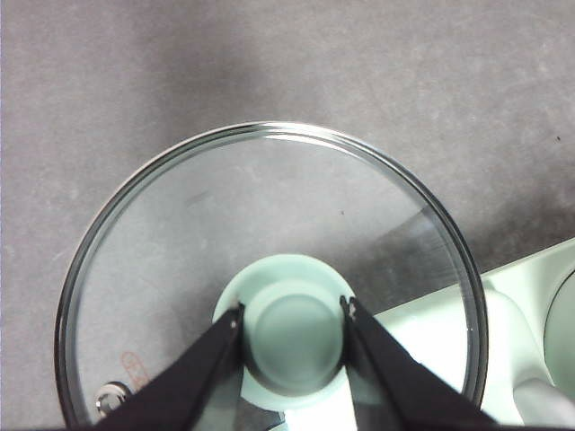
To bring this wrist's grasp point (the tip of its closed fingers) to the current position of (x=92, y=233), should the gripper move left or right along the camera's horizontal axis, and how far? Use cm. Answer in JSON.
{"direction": "left", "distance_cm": 7.8}

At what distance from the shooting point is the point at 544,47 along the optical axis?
1.338 feet

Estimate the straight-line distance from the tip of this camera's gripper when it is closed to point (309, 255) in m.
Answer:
0.223

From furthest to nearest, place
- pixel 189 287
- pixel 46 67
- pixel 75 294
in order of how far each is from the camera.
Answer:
pixel 46 67 → pixel 189 287 → pixel 75 294

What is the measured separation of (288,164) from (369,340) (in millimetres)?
278

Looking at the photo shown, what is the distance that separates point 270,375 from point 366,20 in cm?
38.2

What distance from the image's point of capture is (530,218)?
0.370 m

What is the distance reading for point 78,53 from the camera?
0.361m

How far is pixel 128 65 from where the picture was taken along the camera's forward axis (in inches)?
14.30

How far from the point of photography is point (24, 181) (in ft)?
1.099

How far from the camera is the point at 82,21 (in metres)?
0.367

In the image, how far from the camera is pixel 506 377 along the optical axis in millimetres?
251

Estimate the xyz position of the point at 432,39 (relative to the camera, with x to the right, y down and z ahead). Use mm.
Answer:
(134, -172, 399)

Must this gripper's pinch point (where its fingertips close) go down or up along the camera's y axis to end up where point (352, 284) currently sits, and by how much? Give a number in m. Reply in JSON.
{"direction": "down", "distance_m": 0.028}

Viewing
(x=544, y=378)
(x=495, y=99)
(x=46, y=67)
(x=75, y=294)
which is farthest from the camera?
(x=495, y=99)

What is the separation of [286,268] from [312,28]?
1.104ft

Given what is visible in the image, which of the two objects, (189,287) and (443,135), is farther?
(443,135)

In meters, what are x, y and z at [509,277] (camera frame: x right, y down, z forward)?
(0.157, 0.045, 0.299)

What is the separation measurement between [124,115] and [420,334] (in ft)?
0.964

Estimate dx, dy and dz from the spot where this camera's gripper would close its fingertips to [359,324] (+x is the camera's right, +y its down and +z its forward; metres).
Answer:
(0.015, -0.002, -0.021)

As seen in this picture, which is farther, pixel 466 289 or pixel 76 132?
pixel 76 132

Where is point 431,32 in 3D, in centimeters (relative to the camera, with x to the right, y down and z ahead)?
(13.4, -17.9, 40.0)

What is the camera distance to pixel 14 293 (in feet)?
1.044

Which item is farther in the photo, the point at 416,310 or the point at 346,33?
the point at 346,33

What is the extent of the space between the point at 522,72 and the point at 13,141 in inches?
18.36

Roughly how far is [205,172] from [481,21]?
311 mm

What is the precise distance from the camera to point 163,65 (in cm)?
36.6
